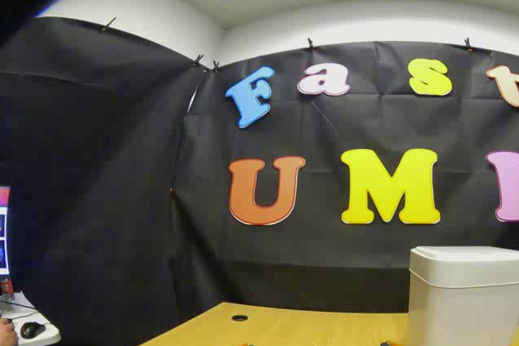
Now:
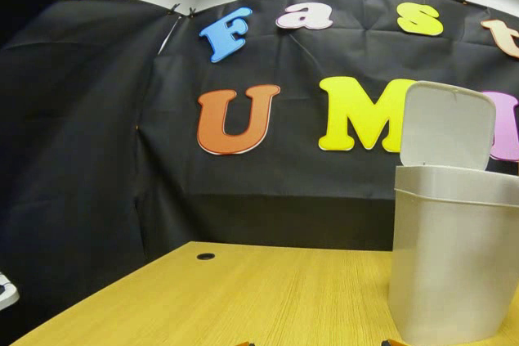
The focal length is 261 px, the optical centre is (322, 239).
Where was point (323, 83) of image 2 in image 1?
[344, 156]
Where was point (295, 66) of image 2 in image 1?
[317, 137]
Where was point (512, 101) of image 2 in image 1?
[518, 158]
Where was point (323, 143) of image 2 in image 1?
[346, 217]
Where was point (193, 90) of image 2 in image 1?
[223, 156]
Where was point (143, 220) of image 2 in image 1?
[178, 281]
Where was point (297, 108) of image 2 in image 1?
[321, 181]
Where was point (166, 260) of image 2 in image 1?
[202, 319]
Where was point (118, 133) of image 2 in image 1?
[152, 194]
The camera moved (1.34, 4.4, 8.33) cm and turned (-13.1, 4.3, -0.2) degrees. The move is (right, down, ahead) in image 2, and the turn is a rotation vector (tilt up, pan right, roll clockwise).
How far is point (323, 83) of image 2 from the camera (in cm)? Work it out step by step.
Same point in image 1: (344, 156)
Lens distortion: too large to triangulate
Depth by eye ≈ 67.8 cm
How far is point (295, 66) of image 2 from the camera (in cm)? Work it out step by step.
Same point in image 1: (317, 137)
Lens distortion: too large to triangulate
Depth by eye ≈ 68.2 cm
